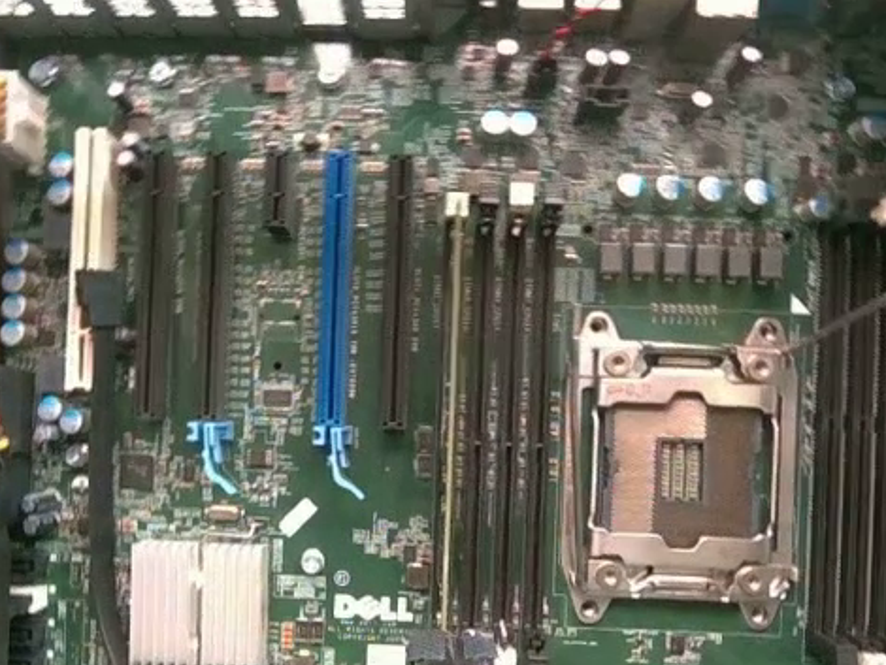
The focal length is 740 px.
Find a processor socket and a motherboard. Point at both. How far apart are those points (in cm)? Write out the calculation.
Processor socket: pixel (679, 430), depth ≈ 24.5 cm
Motherboard: pixel (474, 291), depth ≈ 24.8 cm
Offset across the image ≈ 8.2 cm
Depth offset = 24.8 - 24.5 = 0.3 cm
Distance = sqrt(offset across the image^2 + depth offset^2) = sqrt(8.2^2 + 0.3^2) = 8.2 cm
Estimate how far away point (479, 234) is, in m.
0.248
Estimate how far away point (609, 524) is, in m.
0.245
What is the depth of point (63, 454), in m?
0.255
